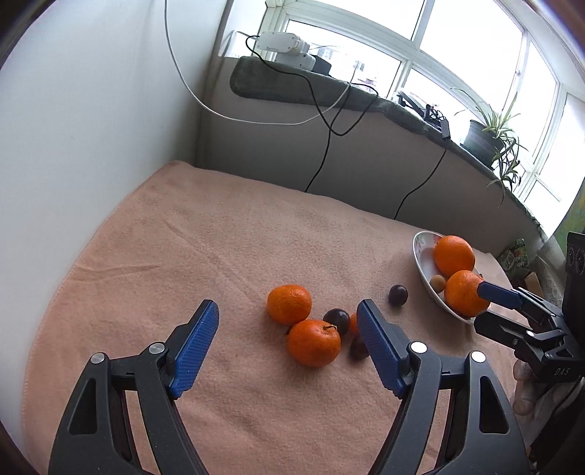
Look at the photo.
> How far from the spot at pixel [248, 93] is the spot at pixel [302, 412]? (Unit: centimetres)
48.5 cm.
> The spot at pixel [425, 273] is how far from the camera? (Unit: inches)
11.3 in.
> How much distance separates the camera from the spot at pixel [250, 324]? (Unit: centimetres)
17.6 cm.
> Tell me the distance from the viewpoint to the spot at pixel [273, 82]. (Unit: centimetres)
35.0 cm.
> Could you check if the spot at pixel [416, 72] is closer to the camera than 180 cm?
Yes.
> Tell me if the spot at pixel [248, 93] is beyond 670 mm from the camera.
No.
